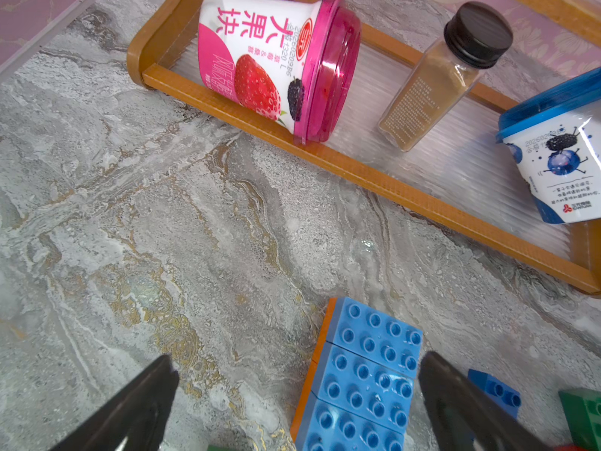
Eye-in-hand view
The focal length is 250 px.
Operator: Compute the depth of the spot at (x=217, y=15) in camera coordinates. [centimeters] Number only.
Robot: 17.8
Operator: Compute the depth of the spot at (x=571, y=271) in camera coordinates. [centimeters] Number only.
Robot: 25.0
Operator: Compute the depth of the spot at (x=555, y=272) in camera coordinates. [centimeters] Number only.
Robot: 24.8
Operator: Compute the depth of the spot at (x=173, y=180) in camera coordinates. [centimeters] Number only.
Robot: 22.0
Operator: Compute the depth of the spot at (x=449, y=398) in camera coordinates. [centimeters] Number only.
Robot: 7.9
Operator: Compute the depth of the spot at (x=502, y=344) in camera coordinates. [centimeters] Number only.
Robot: 24.1
